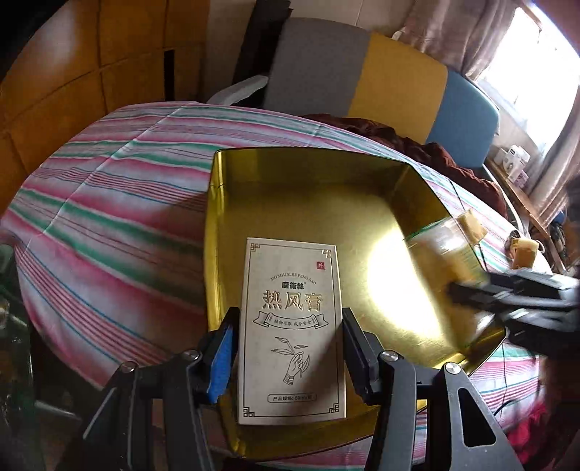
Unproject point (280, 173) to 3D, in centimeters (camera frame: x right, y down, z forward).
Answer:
(-1.0, -10.1, 26.4)

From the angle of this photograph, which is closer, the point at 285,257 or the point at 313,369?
the point at 313,369

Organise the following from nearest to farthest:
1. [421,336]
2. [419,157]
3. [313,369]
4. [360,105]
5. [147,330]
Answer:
1. [313,369]
2. [147,330]
3. [421,336]
4. [419,157]
5. [360,105]

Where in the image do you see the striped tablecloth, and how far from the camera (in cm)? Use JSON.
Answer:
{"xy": [108, 218], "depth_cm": 20.4}

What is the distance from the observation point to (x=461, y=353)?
0.18 meters

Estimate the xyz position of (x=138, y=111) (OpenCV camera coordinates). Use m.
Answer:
(-0.395, -0.376, 0.396)

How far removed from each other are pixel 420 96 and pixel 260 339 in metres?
1.06

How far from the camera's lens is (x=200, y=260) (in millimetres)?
197

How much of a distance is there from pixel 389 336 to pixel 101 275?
11.31 inches

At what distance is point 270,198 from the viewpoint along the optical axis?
0.26 meters

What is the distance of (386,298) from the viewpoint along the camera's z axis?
0.20 m

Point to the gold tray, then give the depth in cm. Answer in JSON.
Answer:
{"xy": [311, 203], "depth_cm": 26.2}

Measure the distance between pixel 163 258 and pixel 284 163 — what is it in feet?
0.57

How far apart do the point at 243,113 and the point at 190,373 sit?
490 mm

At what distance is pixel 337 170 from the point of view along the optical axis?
276mm

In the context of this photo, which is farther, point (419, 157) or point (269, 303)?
point (419, 157)

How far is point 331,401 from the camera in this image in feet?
0.28

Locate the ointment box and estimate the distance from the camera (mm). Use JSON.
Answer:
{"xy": [293, 326], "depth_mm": 101}

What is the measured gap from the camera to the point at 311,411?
0.08 m

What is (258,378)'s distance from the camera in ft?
0.29
